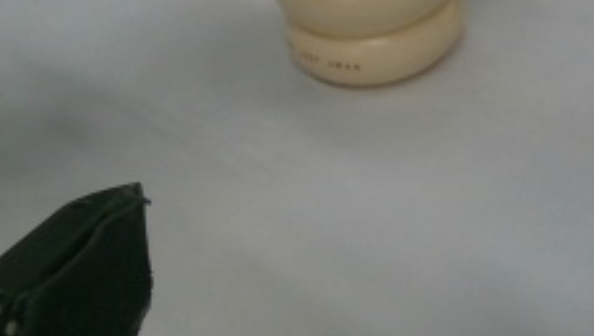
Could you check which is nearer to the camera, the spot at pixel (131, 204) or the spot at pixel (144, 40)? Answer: the spot at pixel (131, 204)
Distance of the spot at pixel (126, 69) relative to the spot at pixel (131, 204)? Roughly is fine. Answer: 31 centimeters
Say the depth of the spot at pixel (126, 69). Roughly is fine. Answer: 38 centimeters
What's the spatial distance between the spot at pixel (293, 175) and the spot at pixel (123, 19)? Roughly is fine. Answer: 22 centimeters
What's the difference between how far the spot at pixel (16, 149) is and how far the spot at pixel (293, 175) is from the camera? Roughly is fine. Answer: 6 centimeters
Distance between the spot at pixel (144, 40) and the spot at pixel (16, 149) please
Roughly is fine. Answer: 11 centimeters
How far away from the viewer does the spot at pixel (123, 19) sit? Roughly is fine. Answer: 43 centimeters
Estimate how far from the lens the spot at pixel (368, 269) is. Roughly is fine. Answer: 23 centimeters
